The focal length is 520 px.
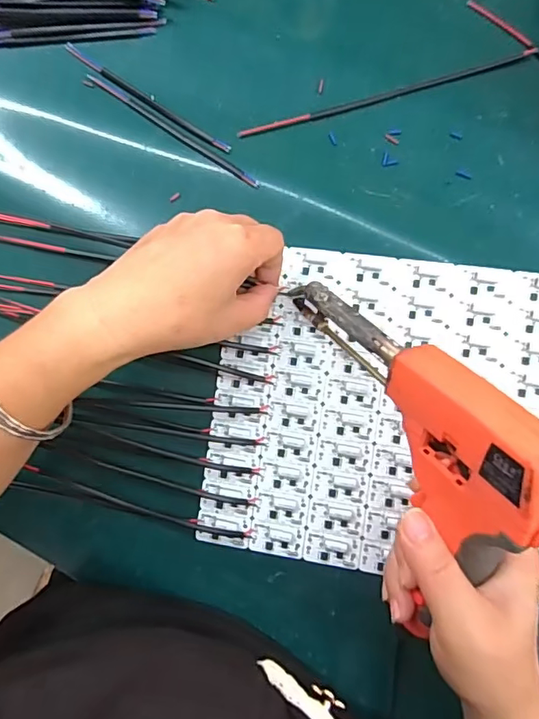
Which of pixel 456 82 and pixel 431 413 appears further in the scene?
pixel 456 82

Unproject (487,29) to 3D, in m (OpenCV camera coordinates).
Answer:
(0.140, -0.214, 0.332)

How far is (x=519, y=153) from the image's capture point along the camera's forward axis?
332mm

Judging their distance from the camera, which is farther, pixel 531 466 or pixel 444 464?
pixel 444 464

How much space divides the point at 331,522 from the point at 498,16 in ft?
1.118

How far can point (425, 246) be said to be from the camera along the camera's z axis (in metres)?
0.334

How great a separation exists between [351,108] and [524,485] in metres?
0.256

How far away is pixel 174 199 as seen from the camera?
0.343 m

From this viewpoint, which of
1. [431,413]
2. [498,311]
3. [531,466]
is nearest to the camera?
[531,466]

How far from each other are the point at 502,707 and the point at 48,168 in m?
0.391

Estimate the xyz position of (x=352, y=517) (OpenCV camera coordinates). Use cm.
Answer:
(5.1, 9.9, 33.7)

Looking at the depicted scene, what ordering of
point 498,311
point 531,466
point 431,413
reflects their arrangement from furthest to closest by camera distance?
point 498,311
point 431,413
point 531,466

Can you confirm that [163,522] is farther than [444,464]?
Yes

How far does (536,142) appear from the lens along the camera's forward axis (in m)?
0.331

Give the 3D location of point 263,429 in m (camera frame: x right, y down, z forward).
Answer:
(-0.005, 0.045, 0.341)

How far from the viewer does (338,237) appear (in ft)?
1.106

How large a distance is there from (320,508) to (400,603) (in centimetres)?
7.6

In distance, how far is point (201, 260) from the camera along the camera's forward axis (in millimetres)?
259

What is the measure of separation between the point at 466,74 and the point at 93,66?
25.2 centimetres

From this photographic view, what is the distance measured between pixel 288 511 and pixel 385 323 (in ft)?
0.447

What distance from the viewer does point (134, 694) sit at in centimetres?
18.2

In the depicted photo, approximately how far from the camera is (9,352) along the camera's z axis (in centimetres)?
25.1

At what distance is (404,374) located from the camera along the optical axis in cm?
24.7
